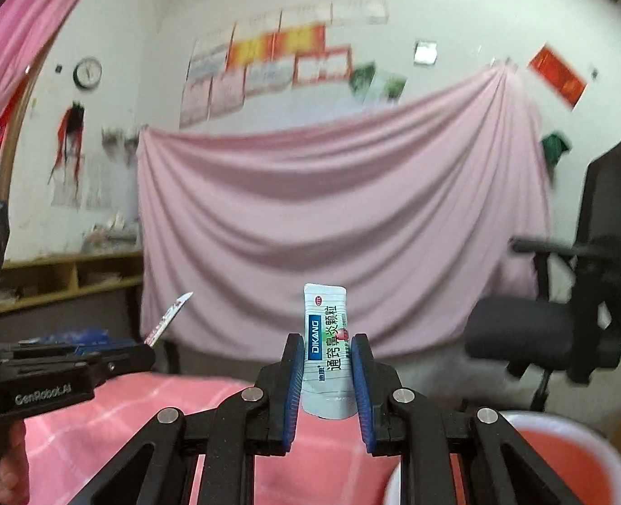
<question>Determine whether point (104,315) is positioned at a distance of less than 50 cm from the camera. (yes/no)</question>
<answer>No</answer>
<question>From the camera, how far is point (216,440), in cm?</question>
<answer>5.5</answer>
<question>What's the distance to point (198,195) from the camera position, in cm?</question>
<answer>116.1</answer>
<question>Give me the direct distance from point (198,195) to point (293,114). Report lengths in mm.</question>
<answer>553</answer>
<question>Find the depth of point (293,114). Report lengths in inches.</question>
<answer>44.3</answer>
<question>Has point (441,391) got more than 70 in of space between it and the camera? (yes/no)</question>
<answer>No</answer>
